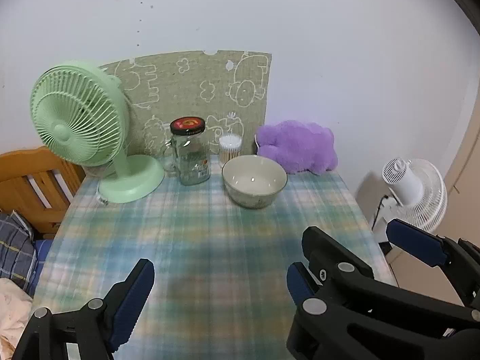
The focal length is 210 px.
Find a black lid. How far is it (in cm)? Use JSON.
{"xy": [188, 126], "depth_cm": 38.2}
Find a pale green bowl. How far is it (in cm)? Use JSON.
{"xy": [254, 181], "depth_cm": 43.5}
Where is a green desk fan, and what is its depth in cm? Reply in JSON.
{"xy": [81, 129], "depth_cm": 25.7}
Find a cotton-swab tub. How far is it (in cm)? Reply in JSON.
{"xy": [230, 147], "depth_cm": 46.3}
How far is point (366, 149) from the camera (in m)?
0.56
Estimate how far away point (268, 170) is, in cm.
42.4
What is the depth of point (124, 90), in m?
0.42
